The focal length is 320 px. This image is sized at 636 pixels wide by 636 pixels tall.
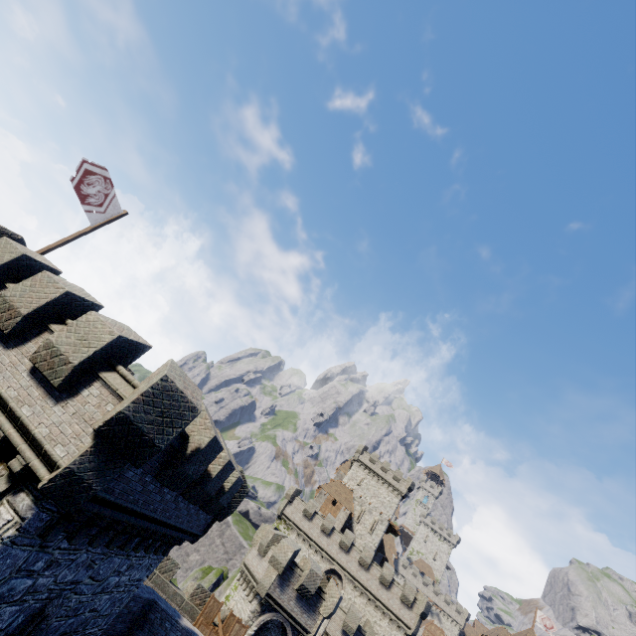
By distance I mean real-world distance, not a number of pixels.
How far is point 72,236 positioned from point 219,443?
10.4 meters

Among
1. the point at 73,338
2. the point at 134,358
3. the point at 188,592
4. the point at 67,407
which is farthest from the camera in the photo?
the point at 188,592

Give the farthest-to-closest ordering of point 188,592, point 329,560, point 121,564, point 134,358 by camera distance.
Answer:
point 329,560 → point 188,592 → point 121,564 → point 134,358

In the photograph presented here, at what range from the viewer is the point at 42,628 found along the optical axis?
29.1 feet

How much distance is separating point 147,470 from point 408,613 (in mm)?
45456

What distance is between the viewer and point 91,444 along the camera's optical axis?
695 cm

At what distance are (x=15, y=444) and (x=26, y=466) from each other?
58 centimetres

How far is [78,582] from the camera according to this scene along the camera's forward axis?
30.2 feet

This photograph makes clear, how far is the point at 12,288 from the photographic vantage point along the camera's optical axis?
9109 mm

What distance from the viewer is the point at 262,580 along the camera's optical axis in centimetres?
2380

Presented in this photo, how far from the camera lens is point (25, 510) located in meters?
6.70

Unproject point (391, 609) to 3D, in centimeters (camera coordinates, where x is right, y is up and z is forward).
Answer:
(871, -3477, 3791)

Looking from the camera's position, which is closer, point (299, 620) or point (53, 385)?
point (53, 385)

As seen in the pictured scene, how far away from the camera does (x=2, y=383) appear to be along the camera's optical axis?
7879mm

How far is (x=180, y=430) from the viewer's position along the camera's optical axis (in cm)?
773

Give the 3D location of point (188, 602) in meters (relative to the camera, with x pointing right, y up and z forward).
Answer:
(-8.60, -18.89, 21.09)

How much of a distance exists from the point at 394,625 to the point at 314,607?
20999 mm

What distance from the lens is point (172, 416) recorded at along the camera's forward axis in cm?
765

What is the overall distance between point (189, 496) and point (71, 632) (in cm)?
560

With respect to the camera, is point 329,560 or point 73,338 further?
point 329,560

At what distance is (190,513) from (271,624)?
22342 mm

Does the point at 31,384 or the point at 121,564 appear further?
the point at 121,564

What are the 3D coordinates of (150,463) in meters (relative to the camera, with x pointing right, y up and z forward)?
(-4.39, -3.81, 8.33)
